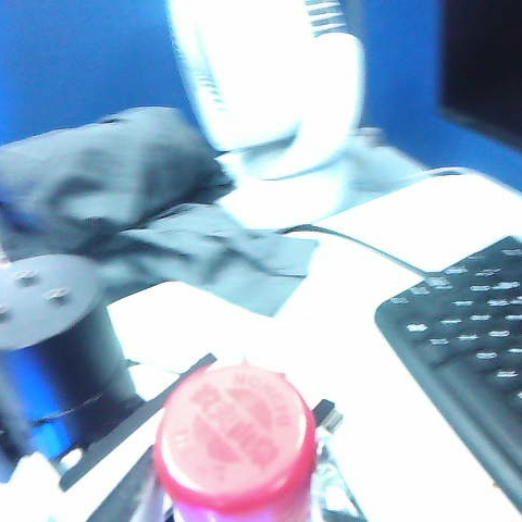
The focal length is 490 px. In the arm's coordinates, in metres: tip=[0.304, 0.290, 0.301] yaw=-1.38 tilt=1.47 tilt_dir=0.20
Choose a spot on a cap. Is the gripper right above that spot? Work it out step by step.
Cap: pixel (236, 434)
Going straight down, the gripper lands at: (236, 451)
Gap right in the image ≈ -0.001 m
Gap up in the image ≈ 0.002 m
Image right, in the arm's axes = (cos(yaw), sin(yaw)) = (cos(-1.38), sin(-1.38)) = (0.190, -0.982)
Image up, in the arm's axes = (-sin(yaw), cos(yaw)) = (0.982, 0.190)
Move = gap right × image right + gap up × image up = -0.001 × (0.190, -0.982) + 0.002 × (0.982, 0.190) = (0.002, 0.001) m
Goal = tip + move = (0.304, 0.290) + (0.002, 0.001) = (0.306, 0.291) m
Distance to move = √(0.002² + 0.001²) = 0.002 m
Lined up (within 0.02 m)? 0.002 < 0.02, so yes
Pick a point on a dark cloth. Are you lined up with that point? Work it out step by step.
Dark cloth: pixel (113, 196)
Going straight down, the gripper lands at: (236, 451)
Gap right in the image ≈ -0.184 m
Gap up in the image ≈ 0.370 m
Image right, in the arm's axes = (cos(yaw), sin(yaw)) = (cos(-1.38), sin(-1.38)) = (0.190, -0.982)
Image up, in the arm's axes = (-sin(yaw), cos(yaw)) = (0.982, 0.190)
Move = gap right × image right + gap up × image up = -0.184 × (0.190, -0.982) + 0.370 × (0.982, 0.190) = (0.328, 0.251) m
Goal = tip + move = (0.304, 0.290) + (0.328, 0.251) = (0.632, 0.541) m
Distance to move = √(0.328² + 0.251²) = 0.413 m
Lined up (within 0.02 m)? 0.413 ≥ 0.02, so no
